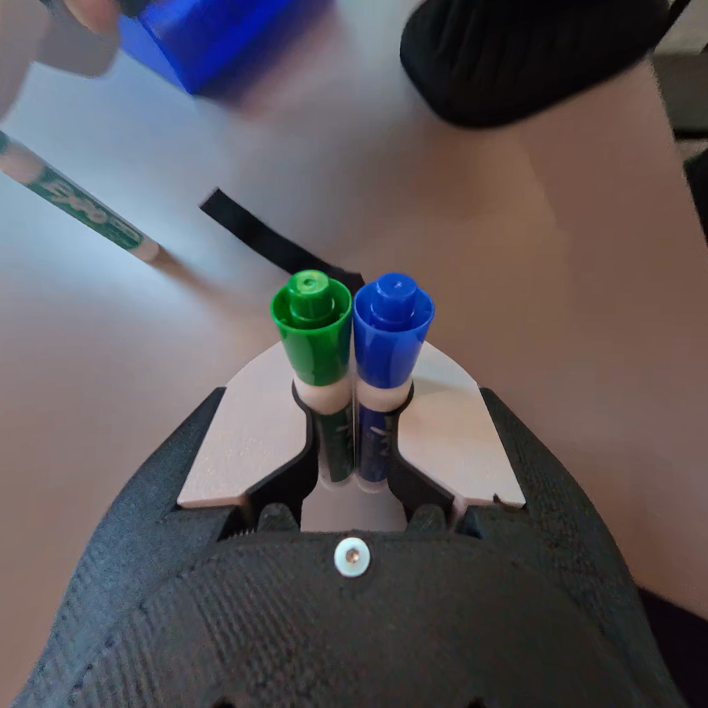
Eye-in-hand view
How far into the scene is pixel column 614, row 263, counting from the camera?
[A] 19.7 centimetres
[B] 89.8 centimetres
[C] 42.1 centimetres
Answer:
[A]
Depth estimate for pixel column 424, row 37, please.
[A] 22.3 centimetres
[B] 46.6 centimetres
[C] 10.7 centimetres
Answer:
[A]
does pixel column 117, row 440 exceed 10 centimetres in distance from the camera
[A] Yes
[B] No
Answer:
[A]
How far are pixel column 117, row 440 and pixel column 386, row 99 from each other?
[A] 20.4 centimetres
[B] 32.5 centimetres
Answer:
[B]
